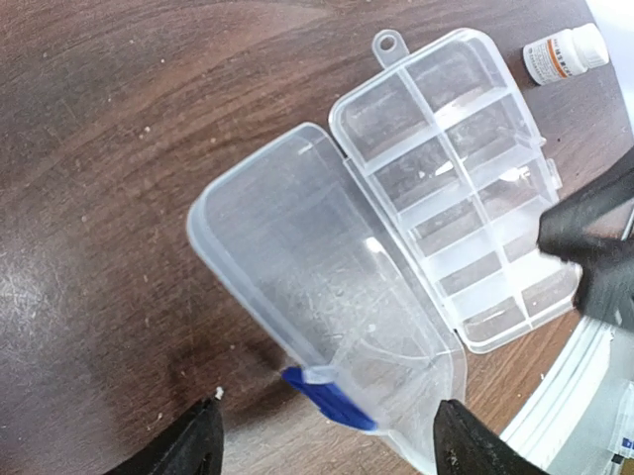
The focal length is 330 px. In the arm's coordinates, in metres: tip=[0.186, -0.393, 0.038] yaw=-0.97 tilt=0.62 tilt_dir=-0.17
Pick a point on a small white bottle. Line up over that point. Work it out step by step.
Small white bottle: pixel (567, 53)
Going straight down, the gripper lands at: (295, 386)
Error right in the image ≈ 0.168 m
Error up in the image ≈ 0.180 m
Image right, in the arm's axes = (cos(yaw), sin(yaw)) = (cos(-0.97), sin(-0.97)) = (0.565, -0.825)
Image up, in the arm's axes = (-sin(yaw), cos(yaw)) = (0.825, 0.565)
Move = error right * image right + error up * image up = 0.168 * (0.565, -0.825) + 0.180 * (0.825, 0.565) = (0.243, -0.037) m
Target = tip + move = (0.186, -0.393) + (0.243, -0.037) = (0.429, -0.430) m
Distance to move = sqrt(0.243^2 + (-0.037)^2) = 0.246 m
Already lined up (within 0.02 m)? 0.246 >= 0.02, so no
